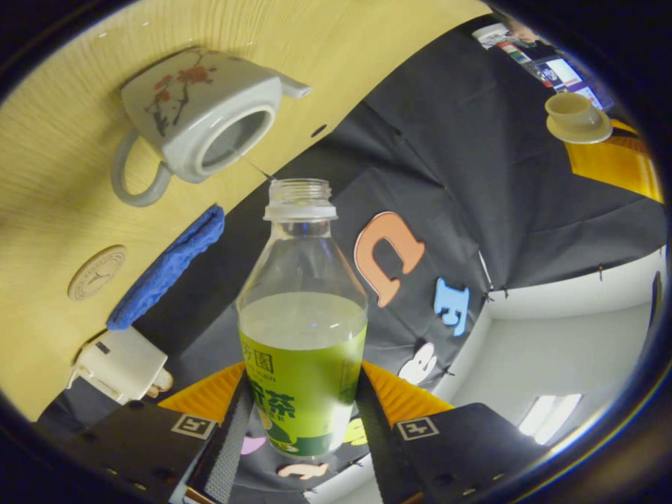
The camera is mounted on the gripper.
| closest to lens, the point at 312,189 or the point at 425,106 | The point at 312,189. |
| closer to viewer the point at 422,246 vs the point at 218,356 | The point at 218,356. |
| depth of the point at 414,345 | 38.5 inches. |
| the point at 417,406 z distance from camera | 3.1 inches. |
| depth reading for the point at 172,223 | 13.1 inches. |
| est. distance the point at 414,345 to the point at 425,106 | 44.1 inches. |
